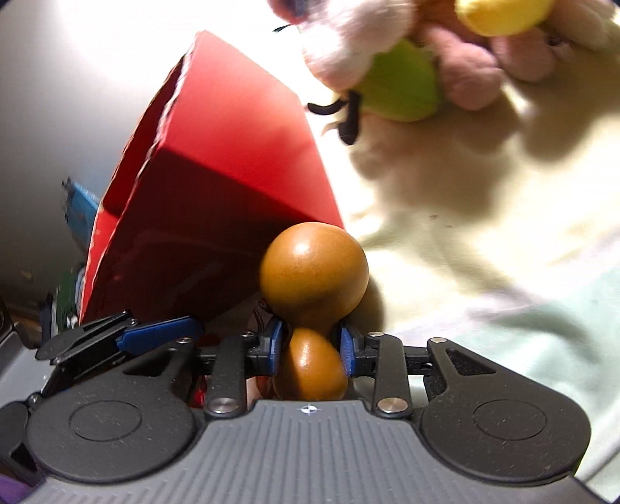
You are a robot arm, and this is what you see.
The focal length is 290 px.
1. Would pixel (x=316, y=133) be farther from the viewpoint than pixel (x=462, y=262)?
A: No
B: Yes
B
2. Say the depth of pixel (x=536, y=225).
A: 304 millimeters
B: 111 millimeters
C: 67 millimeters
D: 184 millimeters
B
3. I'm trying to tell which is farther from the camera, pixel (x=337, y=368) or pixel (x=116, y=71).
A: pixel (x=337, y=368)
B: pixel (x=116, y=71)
B
